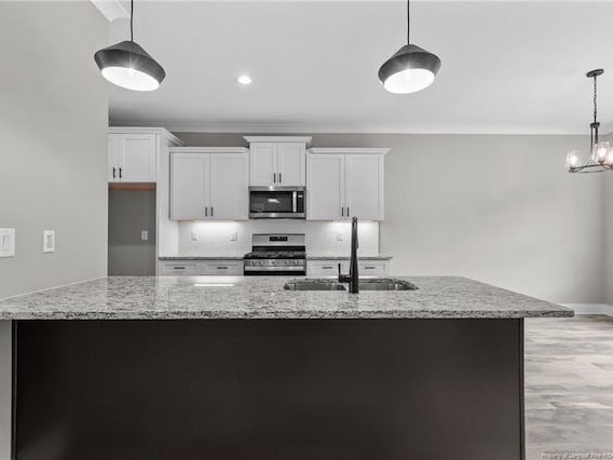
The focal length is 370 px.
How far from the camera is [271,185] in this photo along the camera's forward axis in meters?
4.49

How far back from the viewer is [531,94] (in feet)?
12.4

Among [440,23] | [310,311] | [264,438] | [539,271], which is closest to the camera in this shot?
[310,311]

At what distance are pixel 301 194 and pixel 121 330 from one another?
3.15 meters

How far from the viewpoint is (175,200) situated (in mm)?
4493

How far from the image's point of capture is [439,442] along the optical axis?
4.91 feet

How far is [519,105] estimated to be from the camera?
4.10 metres

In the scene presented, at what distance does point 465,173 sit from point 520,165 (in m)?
0.76

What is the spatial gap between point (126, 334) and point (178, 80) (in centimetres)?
269

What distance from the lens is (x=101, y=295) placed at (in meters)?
1.55

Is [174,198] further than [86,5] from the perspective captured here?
Yes

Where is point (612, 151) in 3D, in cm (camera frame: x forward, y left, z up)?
(335, -281, 72)

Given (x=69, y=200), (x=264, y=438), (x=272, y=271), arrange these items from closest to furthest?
1. (x=264, y=438)
2. (x=69, y=200)
3. (x=272, y=271)

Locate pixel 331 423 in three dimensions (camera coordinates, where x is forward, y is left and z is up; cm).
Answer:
(150, -10, -79)

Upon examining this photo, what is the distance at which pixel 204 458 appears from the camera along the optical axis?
4.94ft

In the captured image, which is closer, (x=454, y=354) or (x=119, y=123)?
(x=454, y=354)

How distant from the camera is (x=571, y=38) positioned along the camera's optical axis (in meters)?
2.69

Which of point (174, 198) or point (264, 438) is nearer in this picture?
point (264, 438)

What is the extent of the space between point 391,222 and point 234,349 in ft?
12.3

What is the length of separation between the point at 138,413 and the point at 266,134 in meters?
3.93

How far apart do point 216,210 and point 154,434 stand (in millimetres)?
3225

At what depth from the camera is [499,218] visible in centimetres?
498

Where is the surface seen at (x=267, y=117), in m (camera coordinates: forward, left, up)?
(4.51, 0.48, 1.37)
